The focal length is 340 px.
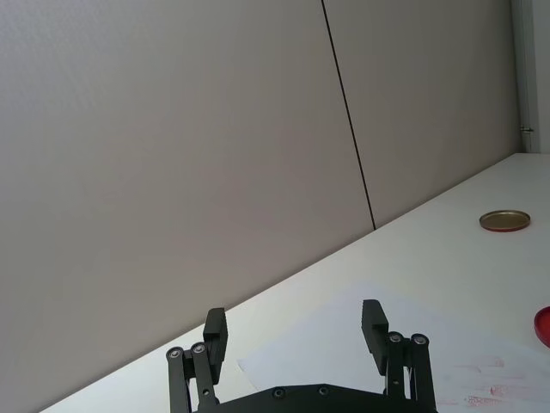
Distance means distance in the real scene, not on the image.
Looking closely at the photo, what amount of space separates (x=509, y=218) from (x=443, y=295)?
22.5 cm

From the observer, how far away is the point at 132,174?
0.416 meters

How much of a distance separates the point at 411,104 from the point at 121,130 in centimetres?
49.5

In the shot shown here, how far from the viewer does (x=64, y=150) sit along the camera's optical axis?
379 mm

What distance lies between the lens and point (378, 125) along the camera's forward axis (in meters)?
0.593

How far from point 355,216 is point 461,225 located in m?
0.169

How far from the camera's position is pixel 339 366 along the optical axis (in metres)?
0.332

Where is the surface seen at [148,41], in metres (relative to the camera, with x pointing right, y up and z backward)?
(-0.155, 0.193, -0.406)

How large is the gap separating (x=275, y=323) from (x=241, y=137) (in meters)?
0.255

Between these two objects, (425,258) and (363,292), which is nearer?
(363,292)

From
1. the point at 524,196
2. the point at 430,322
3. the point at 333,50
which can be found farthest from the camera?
the point at 524,196

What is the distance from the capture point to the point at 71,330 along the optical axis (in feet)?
1.324

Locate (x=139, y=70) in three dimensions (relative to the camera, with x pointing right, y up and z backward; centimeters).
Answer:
(-16.5, 15.7, -40.5)

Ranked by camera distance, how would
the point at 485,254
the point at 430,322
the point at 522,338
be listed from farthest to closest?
the point at 485,254
the point at 430,322
the point at 522,338

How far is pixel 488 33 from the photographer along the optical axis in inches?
27.45

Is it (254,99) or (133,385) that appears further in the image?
(254,99)

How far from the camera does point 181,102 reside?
1.422 feet

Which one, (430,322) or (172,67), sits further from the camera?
(172,67)

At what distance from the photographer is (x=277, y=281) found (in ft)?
1.751

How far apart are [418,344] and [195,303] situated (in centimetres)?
37.8

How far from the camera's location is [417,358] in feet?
0.477

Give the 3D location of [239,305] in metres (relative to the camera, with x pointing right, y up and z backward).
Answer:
(-0.054, -0.151, -0.495)

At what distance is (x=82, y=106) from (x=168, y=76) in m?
0.105
